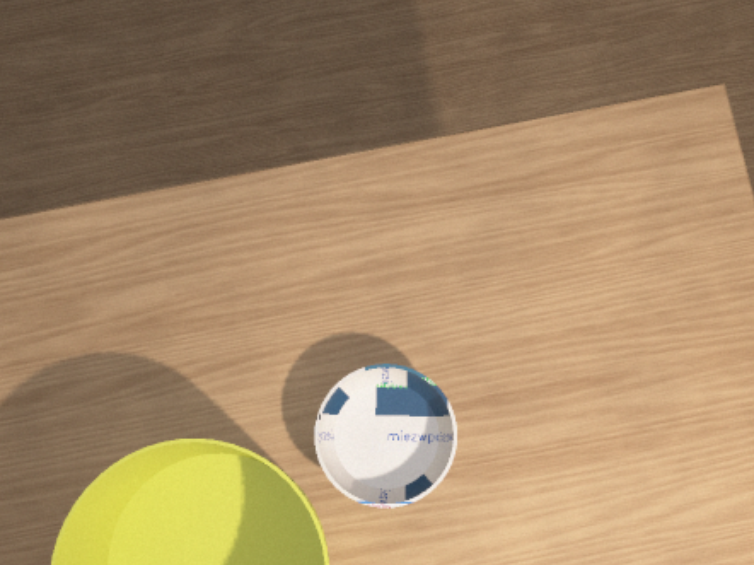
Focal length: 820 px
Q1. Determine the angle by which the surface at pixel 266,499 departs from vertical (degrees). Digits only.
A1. 90

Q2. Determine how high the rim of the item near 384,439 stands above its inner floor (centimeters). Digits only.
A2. 1.8

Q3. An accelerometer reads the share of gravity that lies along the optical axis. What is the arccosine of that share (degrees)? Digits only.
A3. 11

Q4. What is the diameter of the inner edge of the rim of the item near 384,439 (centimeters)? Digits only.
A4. 6.9

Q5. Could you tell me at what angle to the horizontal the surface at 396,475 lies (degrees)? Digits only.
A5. 0

